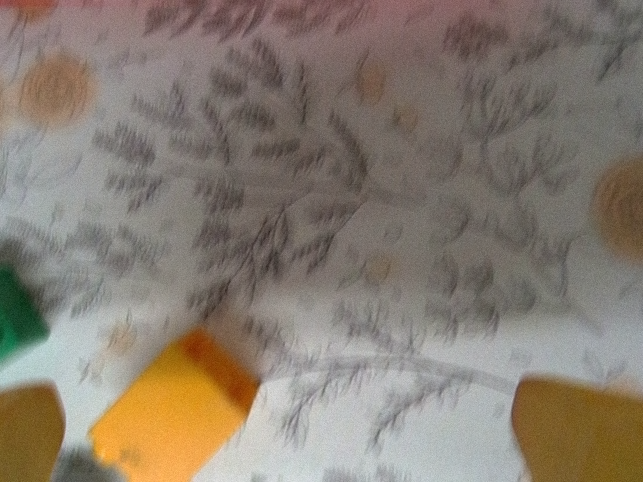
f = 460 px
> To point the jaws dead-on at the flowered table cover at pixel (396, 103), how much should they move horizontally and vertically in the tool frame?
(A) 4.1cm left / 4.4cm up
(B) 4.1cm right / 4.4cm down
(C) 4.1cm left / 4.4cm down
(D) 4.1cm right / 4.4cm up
D
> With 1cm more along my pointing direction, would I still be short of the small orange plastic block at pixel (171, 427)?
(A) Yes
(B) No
A
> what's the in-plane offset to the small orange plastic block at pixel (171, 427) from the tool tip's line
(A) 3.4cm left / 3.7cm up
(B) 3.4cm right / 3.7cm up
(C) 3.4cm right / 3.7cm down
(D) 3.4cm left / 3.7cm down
D
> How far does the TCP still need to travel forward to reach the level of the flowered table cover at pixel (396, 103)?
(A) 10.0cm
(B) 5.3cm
A
